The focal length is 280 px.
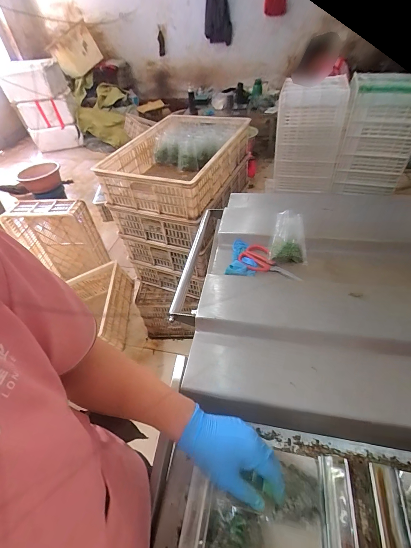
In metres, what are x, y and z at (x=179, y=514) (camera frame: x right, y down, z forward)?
(-0.046, 0.415, 0.481)

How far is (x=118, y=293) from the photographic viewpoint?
1.392 metres

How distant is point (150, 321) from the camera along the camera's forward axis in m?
1.619

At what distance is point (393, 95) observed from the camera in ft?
3.984

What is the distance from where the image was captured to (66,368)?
1.128 feet

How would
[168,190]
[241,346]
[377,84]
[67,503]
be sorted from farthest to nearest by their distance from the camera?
[377,84] → [168,190] → [241,346] → [67,503]

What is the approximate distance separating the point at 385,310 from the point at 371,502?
1.082 feet

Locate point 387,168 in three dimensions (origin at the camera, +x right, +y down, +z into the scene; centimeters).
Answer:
(94.2, -54.6, 144.2)

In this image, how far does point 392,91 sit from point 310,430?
4.680 ft

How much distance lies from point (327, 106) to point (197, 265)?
1.002 metres

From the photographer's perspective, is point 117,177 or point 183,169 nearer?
point 117,177

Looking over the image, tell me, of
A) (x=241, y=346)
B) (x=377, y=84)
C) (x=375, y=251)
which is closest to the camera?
(x=241, y=346)

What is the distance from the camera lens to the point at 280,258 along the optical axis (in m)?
0.718

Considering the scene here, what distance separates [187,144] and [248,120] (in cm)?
32.8

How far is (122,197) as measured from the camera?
118.6 centimetres

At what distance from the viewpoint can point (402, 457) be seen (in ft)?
1.670

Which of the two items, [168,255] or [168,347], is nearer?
[168,255]

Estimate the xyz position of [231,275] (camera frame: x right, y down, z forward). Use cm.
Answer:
(6.3, 0.3, 67.0)

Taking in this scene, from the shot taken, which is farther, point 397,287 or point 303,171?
point 303,171

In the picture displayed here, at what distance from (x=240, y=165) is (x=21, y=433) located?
1440mm

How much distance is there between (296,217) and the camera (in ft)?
2.418

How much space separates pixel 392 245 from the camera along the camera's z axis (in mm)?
714

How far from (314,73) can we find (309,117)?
3.935ft
